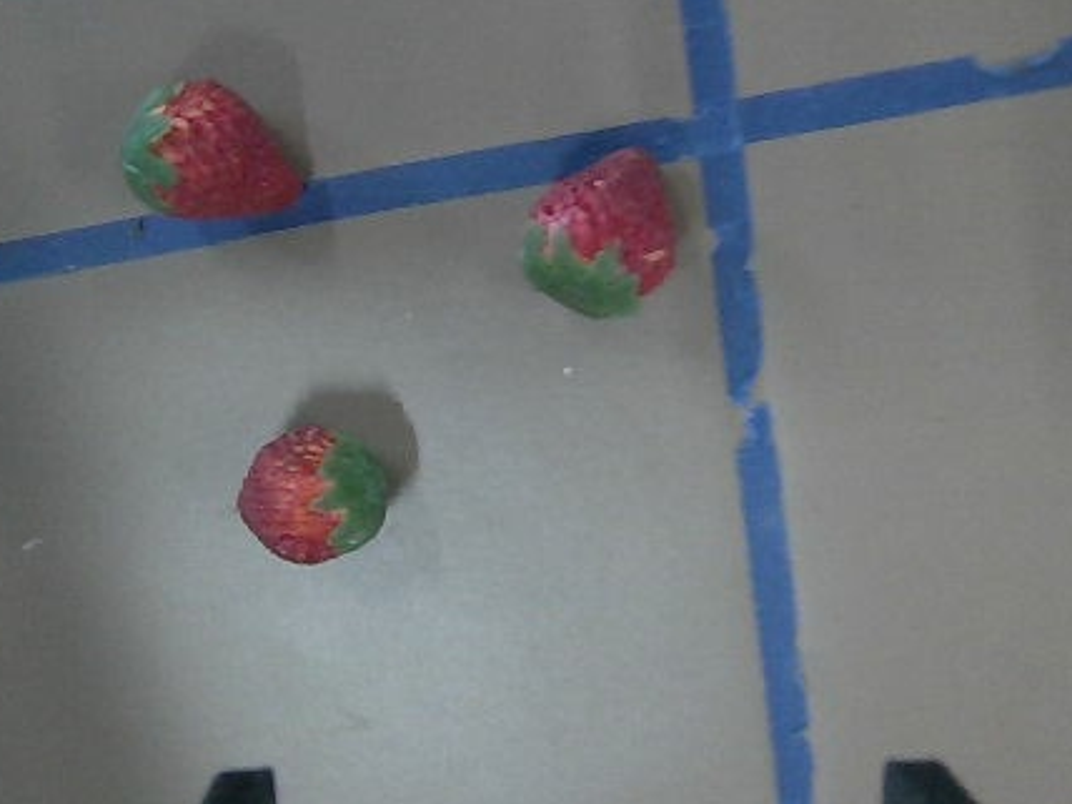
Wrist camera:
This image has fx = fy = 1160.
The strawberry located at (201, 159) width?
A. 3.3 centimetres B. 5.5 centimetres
A
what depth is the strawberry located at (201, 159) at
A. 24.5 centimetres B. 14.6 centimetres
A
